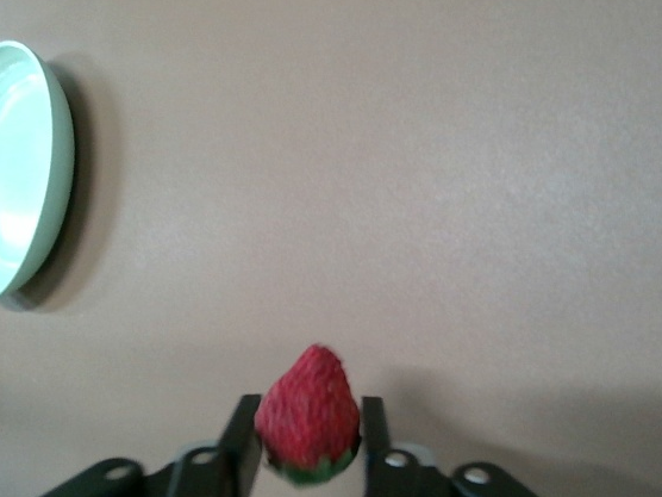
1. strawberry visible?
Yes.
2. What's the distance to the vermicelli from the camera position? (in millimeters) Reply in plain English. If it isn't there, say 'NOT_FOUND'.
NOT_FOUND
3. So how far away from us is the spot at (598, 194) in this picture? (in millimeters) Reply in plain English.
That's 156 mm.
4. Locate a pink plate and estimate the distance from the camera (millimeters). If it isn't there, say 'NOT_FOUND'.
NOT_FOUND
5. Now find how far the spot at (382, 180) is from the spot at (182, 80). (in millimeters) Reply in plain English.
Roughly 159 mm.
